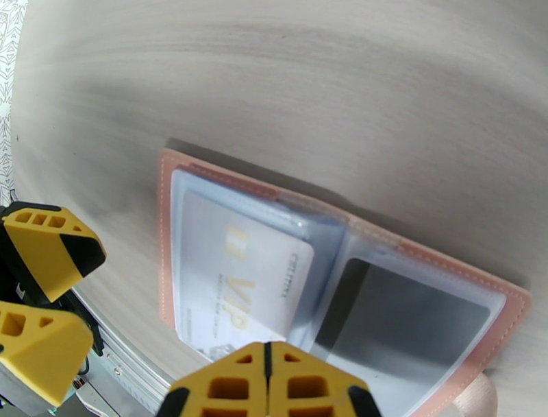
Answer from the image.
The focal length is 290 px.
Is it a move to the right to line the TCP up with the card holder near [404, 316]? yes
